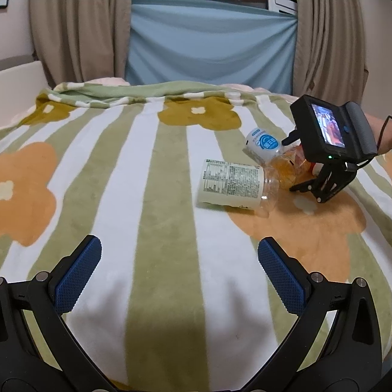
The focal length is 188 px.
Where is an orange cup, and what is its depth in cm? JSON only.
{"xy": [286, 169], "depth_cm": 24.7}
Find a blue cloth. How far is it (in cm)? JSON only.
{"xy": [211, 42], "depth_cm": 75.6}
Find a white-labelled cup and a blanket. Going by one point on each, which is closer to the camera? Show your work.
White-labelled cup: pixel (232, 187), depth: about 20.4 cm
Blanket: pixel (150, 180), depth: about 26.4 cm
Comparison: 20.4 < 26.4
Closer to the camera: white-labelled cup
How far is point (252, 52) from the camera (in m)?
0.778
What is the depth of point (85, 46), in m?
0.565
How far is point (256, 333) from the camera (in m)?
0.113
